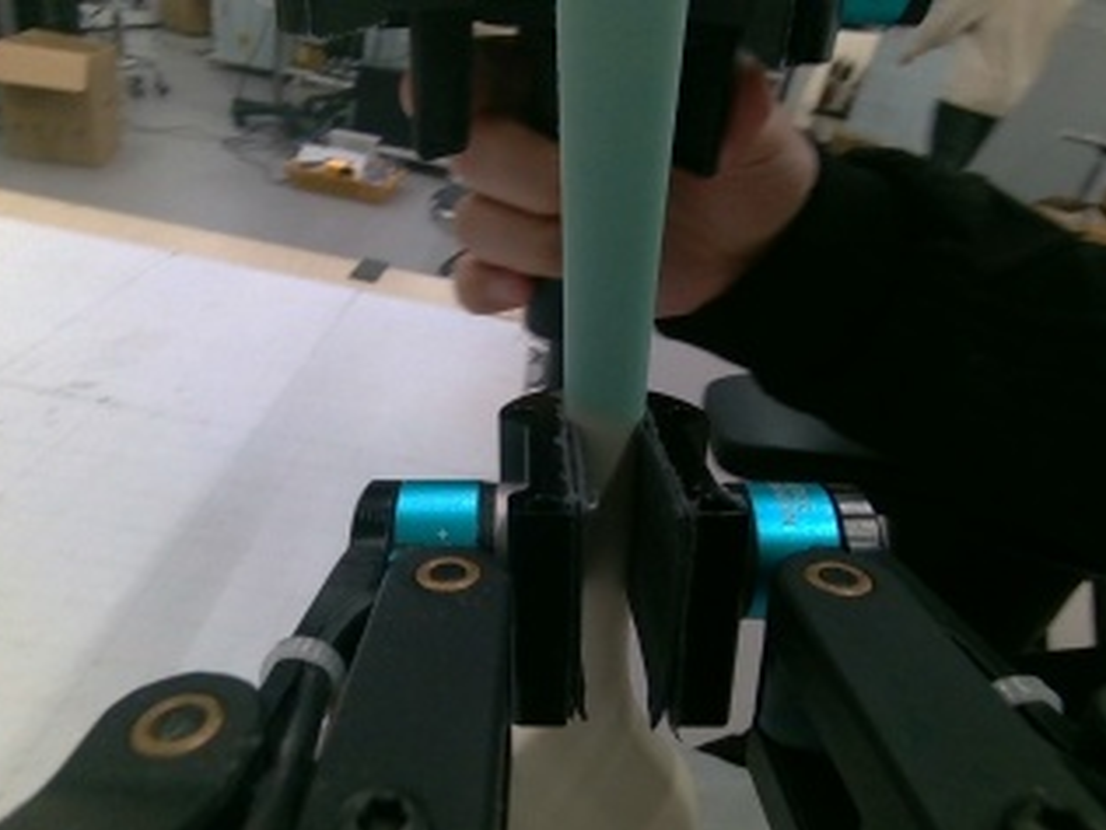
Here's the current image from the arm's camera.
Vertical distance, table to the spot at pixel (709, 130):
0.18 m
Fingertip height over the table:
0.14 m
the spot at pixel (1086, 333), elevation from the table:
0.14 m
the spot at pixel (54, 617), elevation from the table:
0.00 m
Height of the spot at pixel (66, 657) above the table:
0.00 m
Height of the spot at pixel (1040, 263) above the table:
0.16 m
